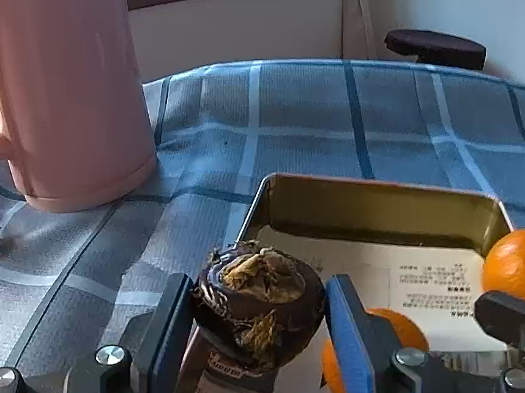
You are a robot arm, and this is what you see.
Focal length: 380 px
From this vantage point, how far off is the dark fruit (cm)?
10.6 cm.
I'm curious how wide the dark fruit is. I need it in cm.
4.0 cm.
